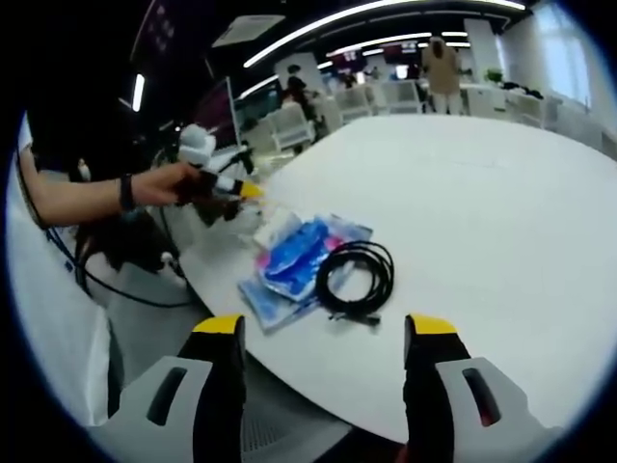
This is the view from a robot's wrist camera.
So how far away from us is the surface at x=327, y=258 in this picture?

291 mm

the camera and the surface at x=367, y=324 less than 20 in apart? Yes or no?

yes

